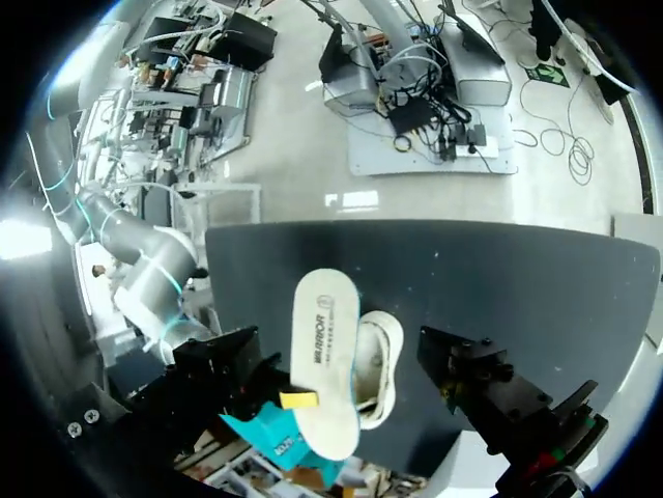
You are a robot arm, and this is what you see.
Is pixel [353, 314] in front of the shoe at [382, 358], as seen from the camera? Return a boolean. true
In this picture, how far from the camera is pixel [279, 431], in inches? Close to 15.1 in.
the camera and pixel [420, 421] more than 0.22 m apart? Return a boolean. true
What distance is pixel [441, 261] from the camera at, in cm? 27.4 cm or so.
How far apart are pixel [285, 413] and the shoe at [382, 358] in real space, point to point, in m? approx 0.319 m
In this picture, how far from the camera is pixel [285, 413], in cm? Close to 41.1 cm.
